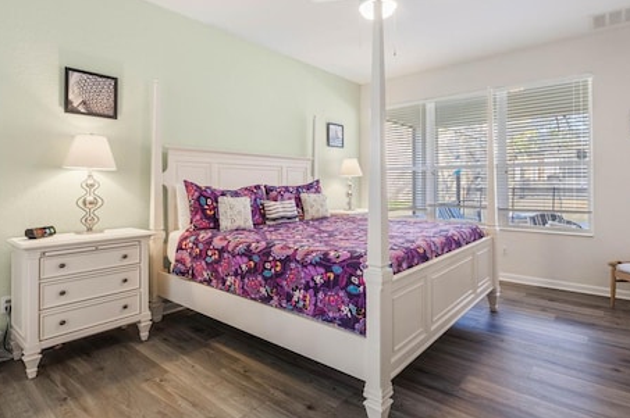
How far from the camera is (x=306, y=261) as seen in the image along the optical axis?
79.3 inches

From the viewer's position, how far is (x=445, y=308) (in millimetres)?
2375

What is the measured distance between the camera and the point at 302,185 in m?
4.10

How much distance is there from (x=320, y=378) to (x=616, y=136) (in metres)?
3.58

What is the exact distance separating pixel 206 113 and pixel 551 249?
390cm

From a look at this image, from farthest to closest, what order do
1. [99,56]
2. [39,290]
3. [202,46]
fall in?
1. [202,46]
2. [99,56]
3. [39,290]

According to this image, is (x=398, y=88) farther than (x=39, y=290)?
Yes

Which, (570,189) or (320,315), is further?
(570,189)

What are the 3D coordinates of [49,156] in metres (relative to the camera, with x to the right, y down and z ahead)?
(-1.87, -0.39, 2.65)

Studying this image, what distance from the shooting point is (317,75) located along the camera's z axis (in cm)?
466

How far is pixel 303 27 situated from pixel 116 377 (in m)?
3.15

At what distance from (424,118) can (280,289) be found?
11.7 ft

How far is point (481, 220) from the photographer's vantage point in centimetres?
445

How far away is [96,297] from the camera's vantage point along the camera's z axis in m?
2.55

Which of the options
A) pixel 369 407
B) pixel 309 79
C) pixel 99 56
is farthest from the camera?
pixel 309 79

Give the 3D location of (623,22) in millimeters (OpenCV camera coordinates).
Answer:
(2875, -1733, 3027)

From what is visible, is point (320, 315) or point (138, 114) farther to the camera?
point (138, 114)

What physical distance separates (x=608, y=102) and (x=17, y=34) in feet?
16.4

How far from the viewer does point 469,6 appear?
2.84 metres

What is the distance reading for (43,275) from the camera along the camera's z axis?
2.32 m

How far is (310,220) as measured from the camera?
12.1ft

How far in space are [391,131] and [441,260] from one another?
325 cm

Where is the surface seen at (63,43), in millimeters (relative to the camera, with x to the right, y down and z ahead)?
(-1812, -1213, 2641)
